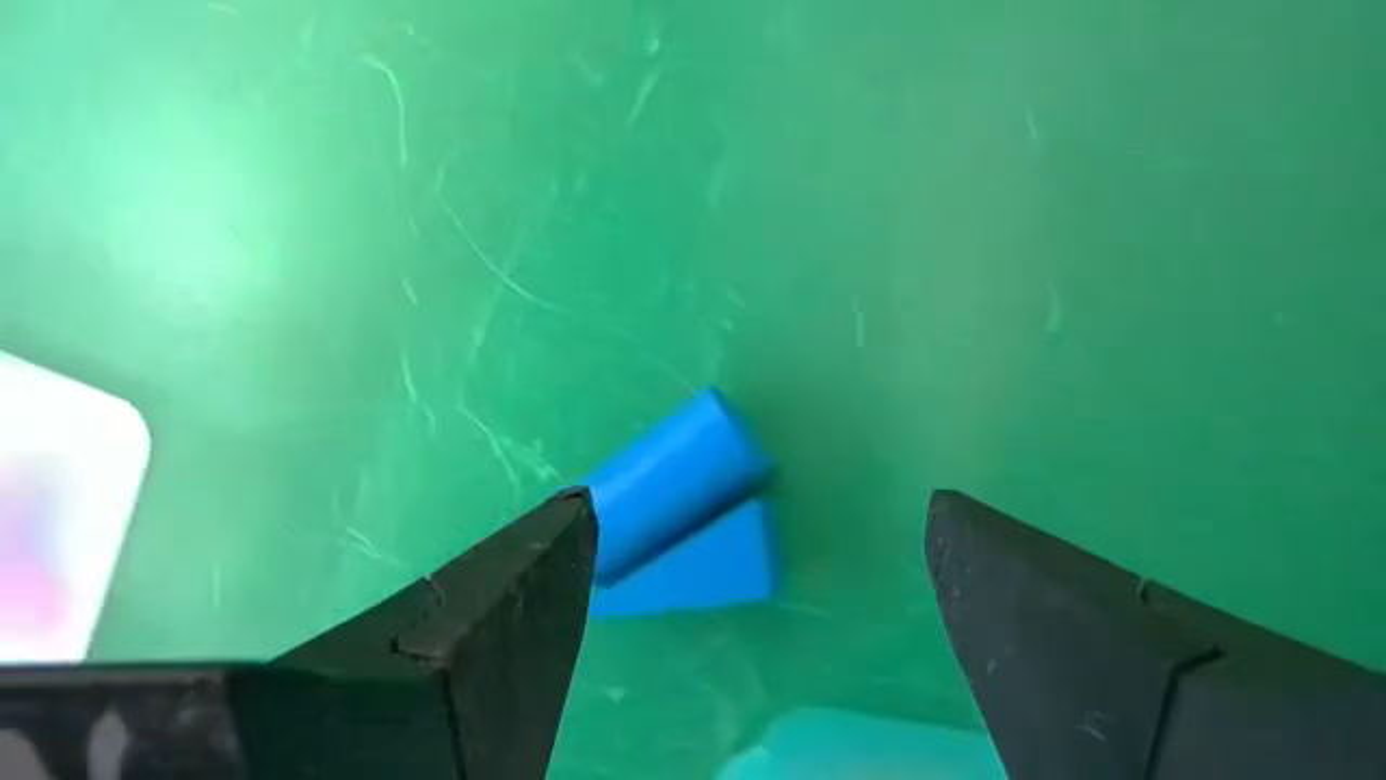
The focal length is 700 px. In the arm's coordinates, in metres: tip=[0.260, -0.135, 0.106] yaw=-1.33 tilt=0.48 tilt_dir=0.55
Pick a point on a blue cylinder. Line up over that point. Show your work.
Blue cylinder: at (696, 466)
Spot straight below the gripper: (788, 495)
Gap right in the image ≈ -0.024 m
Gap up in the image ≈ 0.009 m
Image right, in the arm's axes = (cos(yaw), sin(yaw)) = (cos(-1.33), sin(-1.33)) = (0.238, -0.971)
Image up, in the arm's axes = (-sin(yaw), cos(yaw)) = (0.971, 0.238)
Move = gap right × image right + gap up × image up = -0.024 × (0.238, -0.971) + 0.009 × (0.971, 0.238) = (0.003, 0.025) m
Goal = tip + move = (0.260, -0.135) + (0.003, 0.025) = (0.263, -0.110) m
Distance to move = √(0.003² + 0.025²) = 0.025 m
Lined up to begin with (within 0.02 m)? 0.025 ≥ 0.02, so no
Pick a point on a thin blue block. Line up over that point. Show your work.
Thin blue block: at (715, 573)
Spot straight below the gripper: (788, 495)
Gap right in the image ≈ -0.019 m
Gap up in the image ≈ -0.021 m
Image right, in the arm's axes = (cos(yaw), sin(yaw)) = (cos(-1.33), sin(-1.33)) = (0.238, -0.971)
Image up, in the arm's axes = (-sin(yaw), cos(yaw)) = (0.971, 0.238)
Move = gap right × image right + gap up × image up = -0.019 × (0.238, -0.971) + (-0.021) × (0.971, 0.238) = (-0.025, 0.013) m
Goal = tip + move = (0.260, -0.135) + (-0.025, 0.013) = (0.235, -0.122) m
Distance to move = √((-0.025)² + 0.013²) = 0.028 m
Lined up to begin with (within 0.02 m)? 0.028 ≥ 0.02, so no
